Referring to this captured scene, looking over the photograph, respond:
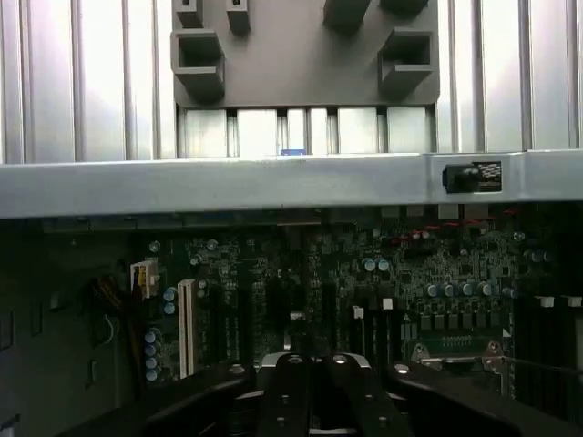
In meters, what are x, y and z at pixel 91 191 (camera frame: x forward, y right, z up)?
(0.114, -0.064, 0.010)

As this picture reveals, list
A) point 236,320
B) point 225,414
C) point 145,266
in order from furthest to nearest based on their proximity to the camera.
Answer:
1. point 236,320
2. point 145,266
3. point 225,414

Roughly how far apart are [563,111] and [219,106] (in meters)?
0.28

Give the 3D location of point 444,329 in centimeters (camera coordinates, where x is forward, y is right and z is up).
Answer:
(26.8, 11.5, -8.0)

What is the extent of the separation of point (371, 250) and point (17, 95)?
0.30 meters

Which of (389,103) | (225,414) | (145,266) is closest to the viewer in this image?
(225,414)

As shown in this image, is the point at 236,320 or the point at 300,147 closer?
the point at 236,320

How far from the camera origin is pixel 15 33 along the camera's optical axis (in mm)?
280

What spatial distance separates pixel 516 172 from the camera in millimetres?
118

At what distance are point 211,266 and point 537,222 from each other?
0.821 feet

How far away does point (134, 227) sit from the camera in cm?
16.1

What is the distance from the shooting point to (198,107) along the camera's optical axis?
28.4cm

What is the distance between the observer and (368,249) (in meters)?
0.27

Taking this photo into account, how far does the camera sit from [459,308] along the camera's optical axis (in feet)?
0.88

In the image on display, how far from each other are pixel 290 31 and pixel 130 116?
5.65 inches

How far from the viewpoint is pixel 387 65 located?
0.28 meters

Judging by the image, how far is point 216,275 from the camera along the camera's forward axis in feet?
0.88

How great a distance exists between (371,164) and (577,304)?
23.9 centimetres

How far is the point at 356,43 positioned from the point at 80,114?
22.7 centimetres

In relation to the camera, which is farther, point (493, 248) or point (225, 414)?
point (493, 248)

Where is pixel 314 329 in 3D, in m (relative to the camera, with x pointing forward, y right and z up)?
(0.266, 0.018, -0.079)

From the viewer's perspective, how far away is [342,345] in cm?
26.6
